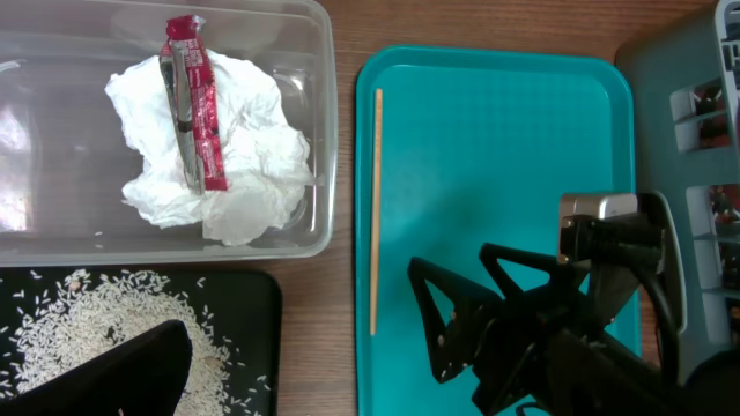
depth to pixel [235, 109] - 321 millimeters
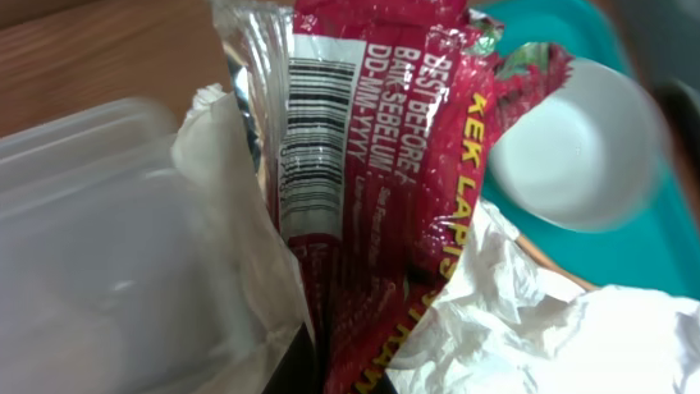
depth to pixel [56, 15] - 328 millimeters
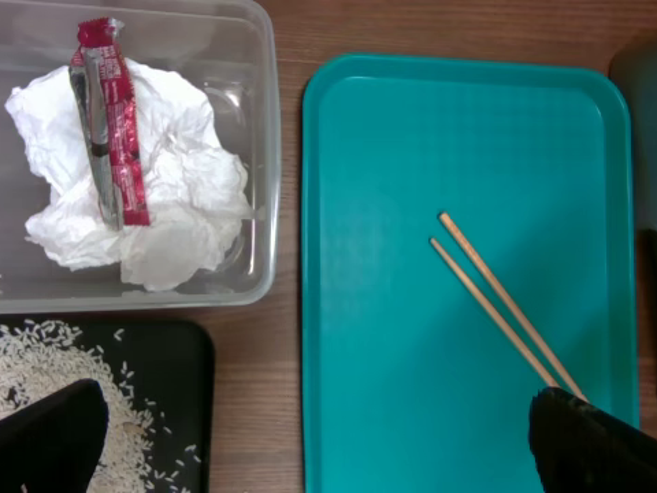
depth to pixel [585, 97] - 424 millimeters
